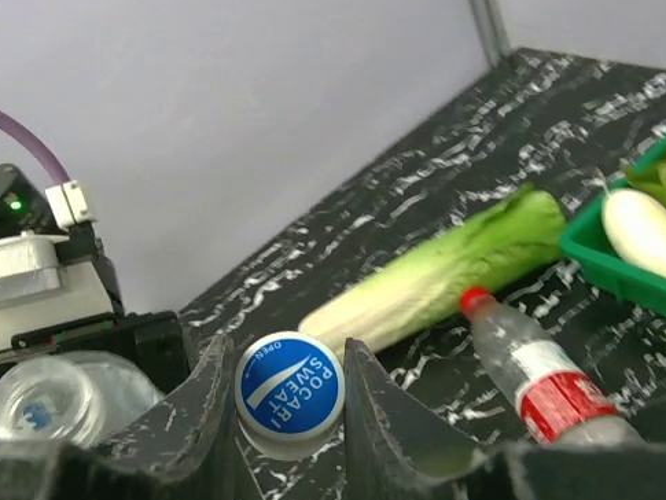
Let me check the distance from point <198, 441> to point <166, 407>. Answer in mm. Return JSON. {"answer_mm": 18}
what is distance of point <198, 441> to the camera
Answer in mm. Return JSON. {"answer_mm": 77}
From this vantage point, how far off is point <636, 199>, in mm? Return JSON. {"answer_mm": 490}
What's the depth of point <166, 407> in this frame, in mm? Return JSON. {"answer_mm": 92}
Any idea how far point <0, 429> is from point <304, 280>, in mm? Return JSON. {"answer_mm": 581}
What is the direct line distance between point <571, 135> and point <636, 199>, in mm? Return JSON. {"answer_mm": 240}
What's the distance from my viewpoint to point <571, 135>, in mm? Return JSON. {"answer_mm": 705}
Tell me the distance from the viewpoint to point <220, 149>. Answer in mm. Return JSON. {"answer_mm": 803}
